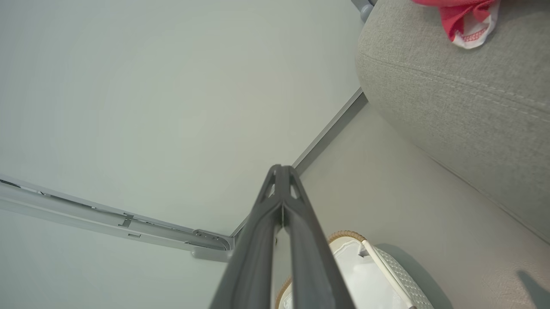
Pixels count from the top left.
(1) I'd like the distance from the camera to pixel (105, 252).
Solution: About 0.598 m.
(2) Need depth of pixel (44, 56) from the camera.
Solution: About 0.441 m.
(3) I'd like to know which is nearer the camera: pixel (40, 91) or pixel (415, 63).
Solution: Pixel (415, 63).
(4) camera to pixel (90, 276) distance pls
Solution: About 0.533 m.
